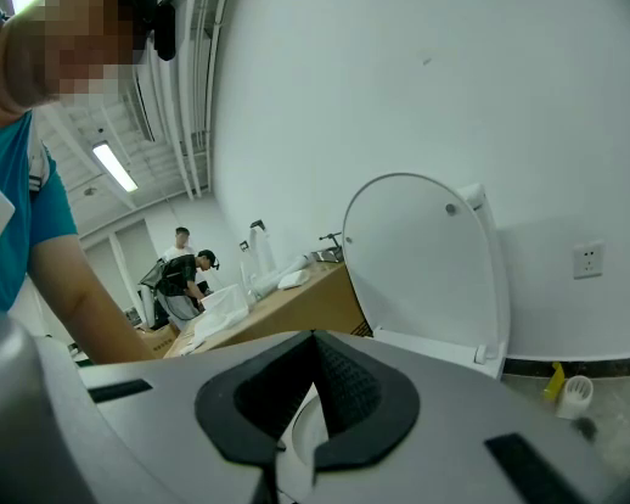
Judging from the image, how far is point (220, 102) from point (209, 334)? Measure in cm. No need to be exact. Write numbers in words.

one hundred ninety-nine centimetres

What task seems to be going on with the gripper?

The gripper seems to be being used at a toilet, perhaps to handle or clean something there.

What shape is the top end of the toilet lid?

The top end of the toilet lid is rounded.

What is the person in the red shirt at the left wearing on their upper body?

The shirt is blue, not red.

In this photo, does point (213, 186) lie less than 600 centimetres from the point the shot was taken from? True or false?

true

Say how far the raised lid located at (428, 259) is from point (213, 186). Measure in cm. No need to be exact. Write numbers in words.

three hundred sixty-five centimetres

